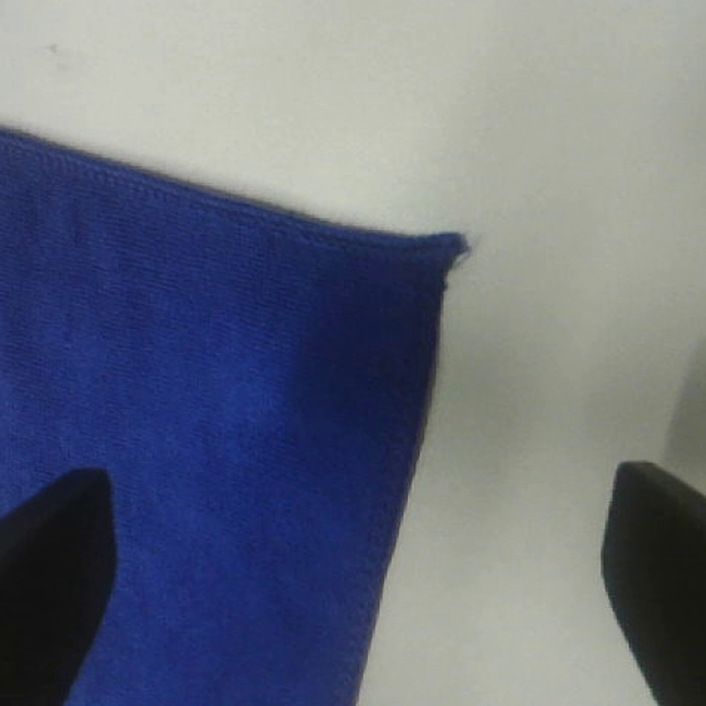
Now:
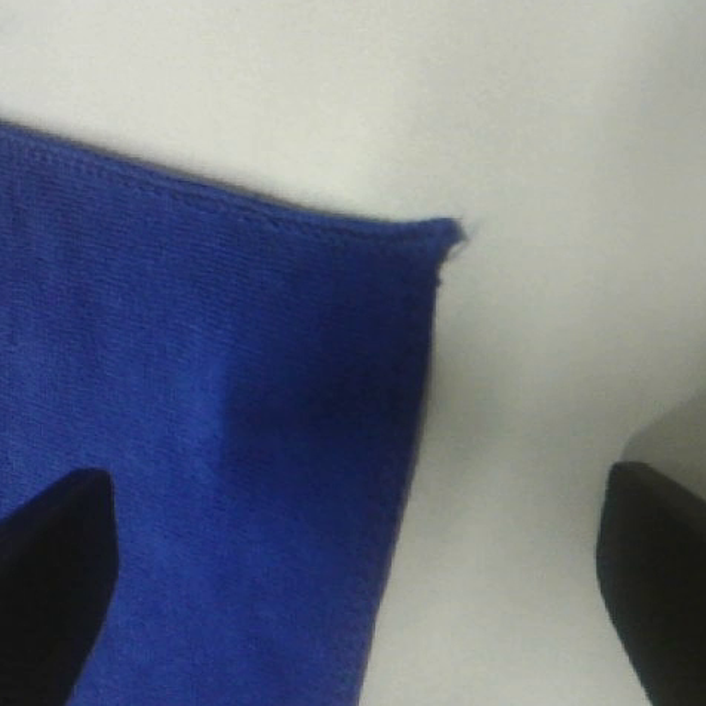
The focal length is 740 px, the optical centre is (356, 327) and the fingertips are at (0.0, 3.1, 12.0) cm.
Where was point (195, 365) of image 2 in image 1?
[231, 358]
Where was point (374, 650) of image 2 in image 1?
[383, 608]
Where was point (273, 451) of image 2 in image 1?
[298, 433]
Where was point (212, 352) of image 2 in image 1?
[247, 346]
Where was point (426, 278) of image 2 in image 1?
[435, 283]
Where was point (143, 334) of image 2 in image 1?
[186, 332]
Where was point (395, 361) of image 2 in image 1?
[406, 354]
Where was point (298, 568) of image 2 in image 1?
[317, 536]
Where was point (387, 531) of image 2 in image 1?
[396, 501]
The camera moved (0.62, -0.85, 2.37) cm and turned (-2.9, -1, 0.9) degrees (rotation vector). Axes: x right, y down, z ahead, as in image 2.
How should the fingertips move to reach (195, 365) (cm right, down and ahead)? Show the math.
Same point in image 1: (231, 358)
Lens distortion: small
With the camera's turn undone = (231, 358) rotated by (2.9, 1, -0.9) degrees = (245, 322)
Disparity in x = 245 - 195 = 50 px
Pixels from centre = 245 - 356 = -111 px
Depth = (focal length * move right - pixels from centre * move ahead) / disparity = (740 * 0.62 - (-111) * 2.37) / 50 = (458.8 - (-263.07)) / 50 = 721.87 / 50 = 14.4 cm
Right of the camera = (x - centre x) * depth / focal length = (195 - 356) * 14.4 / 740 = -3.1 cm
Down from the camera = (y - centre y) * depth / focal length = (365 - 327) * 14.4 / 740 = 0.7 cm
Offset = (right, down, depth) - fingertips = (-3.1, 0.7, 14.4) - (0.0, 3.1, 12.0) = (-3.1, -2.4, 2.4) cm
If I closed now, would that point be between the fingertips? no
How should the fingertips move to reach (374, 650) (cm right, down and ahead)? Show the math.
Same point in image 1: (383, 608)
Lens distortion: small
With the camera's turn undone = (383, 608) rotated by (2.9, 1, -0.9) degrees = (399, 566)
Disparity in y = 566 - 650 = -84 px
Pixels from centre = 566 - 327 = 239 px
Depth = (focal length * move down - pixels from centre * move ahead) / disparity = (740 * (-0.85) - 239 * 2.37) / (-84) = (-629 - 566.43) / (-84) = -1195.43 / (-84) = 14.2 cm
Right of the camera = (x - centre x) * depth / focal length = (374 - 356) * 14.2 / 740 = 0.3 cm
Down from the camera = (y - centre y) * depth / focal length = (650 - 327) * 14.2 / 740 = 6.2 cm
Offset = (right, down, depth) - fingertips = (0.3, 6.2, 14.2) - (0.0, 3.1, 12.0) = (0.3, 3.1, 2.2) cm
If I closed now, would that point be between the fingertips? no
